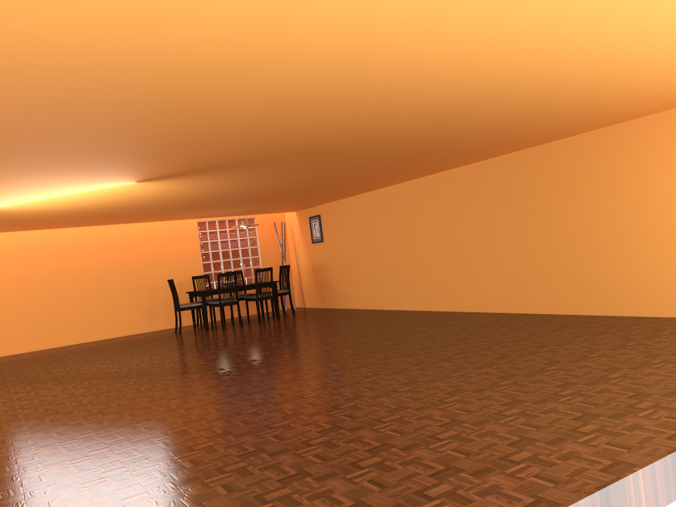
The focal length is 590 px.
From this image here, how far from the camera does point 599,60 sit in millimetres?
3100

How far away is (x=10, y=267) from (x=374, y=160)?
5.87m

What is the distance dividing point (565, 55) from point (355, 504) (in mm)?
2342

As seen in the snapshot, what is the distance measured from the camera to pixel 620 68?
3.32m

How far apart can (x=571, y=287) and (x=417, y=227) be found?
236 cm

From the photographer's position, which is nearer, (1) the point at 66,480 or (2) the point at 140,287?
(1) the point at 66,480

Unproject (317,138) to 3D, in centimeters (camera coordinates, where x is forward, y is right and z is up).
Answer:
(426, -15, 83)

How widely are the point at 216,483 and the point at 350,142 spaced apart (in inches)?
114

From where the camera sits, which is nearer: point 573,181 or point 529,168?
point 573,181

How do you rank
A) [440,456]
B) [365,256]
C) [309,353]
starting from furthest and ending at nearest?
[365,256]
[309,353]
[440,456]

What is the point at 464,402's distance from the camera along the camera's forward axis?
310cm

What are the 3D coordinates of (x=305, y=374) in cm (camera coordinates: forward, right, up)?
(437, -24, -90)

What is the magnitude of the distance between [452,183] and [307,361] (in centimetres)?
316

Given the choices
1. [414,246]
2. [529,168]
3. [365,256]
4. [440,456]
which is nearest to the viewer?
[440,456]

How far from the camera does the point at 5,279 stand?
8.36 meters

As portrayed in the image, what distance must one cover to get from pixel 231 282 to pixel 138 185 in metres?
3.57

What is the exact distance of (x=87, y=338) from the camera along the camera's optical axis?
8.88m

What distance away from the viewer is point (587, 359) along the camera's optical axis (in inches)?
148

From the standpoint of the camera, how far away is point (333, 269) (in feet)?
31.2

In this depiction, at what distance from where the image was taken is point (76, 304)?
8826 millimetres

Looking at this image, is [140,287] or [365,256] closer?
[365,256]

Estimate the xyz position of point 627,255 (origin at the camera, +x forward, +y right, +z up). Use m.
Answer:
(5.21, 2.58, -0.01)

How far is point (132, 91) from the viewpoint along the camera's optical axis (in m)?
2.69
